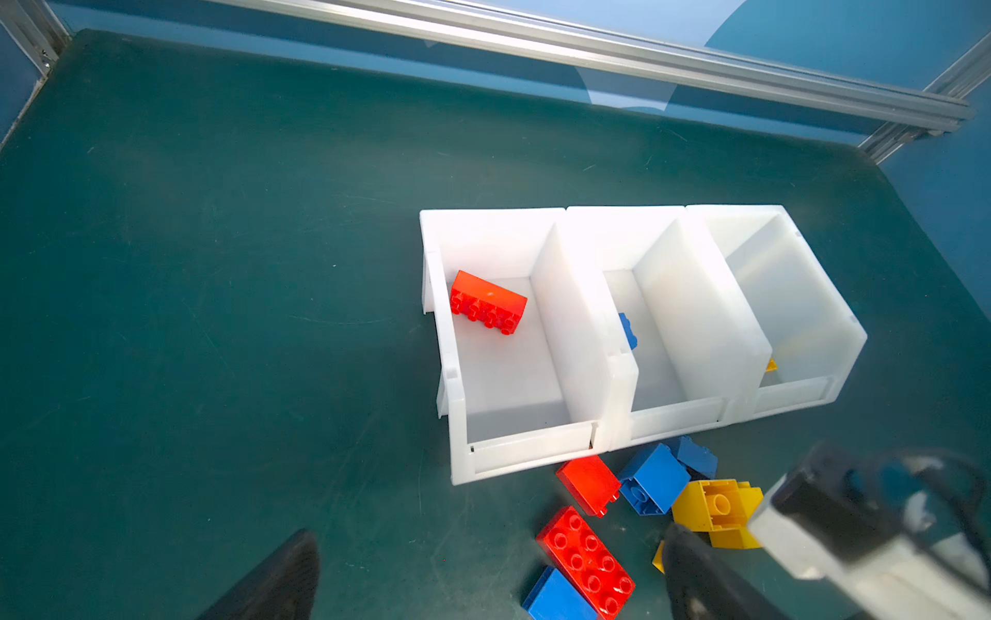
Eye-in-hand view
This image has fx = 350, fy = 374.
Operator: In a straight line, how far is the white container near x=810, y=326 from the fingertips? A rough figure will do.
Robot: approx. 38 centimetres
Operator: If the end effector should aim straight at the long red lego near x=569, y=541, what in-plane move is needed? A rough figure will do.
Robot: 6 centimetres right; 14 centimetres down
Operator: Checking alignment with the blue lego near x=655, y=479: does the arm go left or right?
Robot: right
Operator: How far forward must the end effector still travel before its fingertips draw level with the long red lego near x=569, y=541? A rough figure will do.
Robot: approx. 9 centimetres
